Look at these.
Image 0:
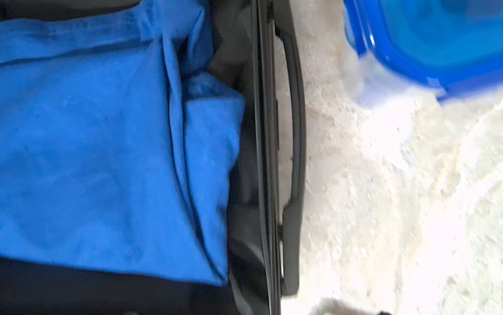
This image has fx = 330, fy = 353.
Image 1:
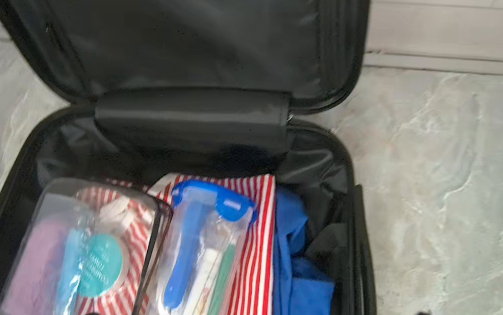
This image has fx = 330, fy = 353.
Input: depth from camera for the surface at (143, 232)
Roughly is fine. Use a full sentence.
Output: From the lens, the surface at (143, 232) is about 380mm away.
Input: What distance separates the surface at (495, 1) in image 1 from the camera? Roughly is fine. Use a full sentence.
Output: From the lens, the surface at (495, 1) in image 1 is about 408mm away.
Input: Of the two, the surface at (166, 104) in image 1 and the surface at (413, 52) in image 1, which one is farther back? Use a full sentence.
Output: Comparing how far the surface at (166, 104) in image 1 and the surface at (413, 52) in image 1 are from the camera, the farther is the surface at (413, 52) in image 1.
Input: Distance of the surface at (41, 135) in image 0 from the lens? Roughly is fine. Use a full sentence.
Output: Measured from the camera, the surface at (41, 135) in image 0 is 273mm away.
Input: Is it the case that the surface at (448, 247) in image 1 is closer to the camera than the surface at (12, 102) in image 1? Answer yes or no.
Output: Yes
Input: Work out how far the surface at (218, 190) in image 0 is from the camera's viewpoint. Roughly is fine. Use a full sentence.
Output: Along the camera's viewing axis, the surface at (218, 190) in image 0 is 220mm out.
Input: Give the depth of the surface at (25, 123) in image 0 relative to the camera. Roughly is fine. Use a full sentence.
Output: Looking through the camera, the surface at (25, 123) in image 0 is about 274mm away.
